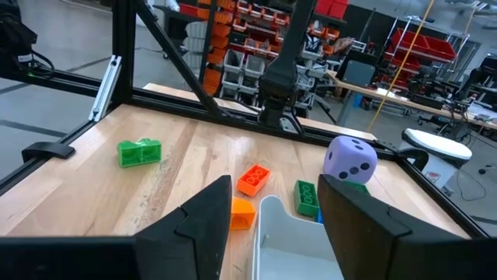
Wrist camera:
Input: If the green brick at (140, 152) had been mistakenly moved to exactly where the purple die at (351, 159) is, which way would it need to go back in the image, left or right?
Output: left
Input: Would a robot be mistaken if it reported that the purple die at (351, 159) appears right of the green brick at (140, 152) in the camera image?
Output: no
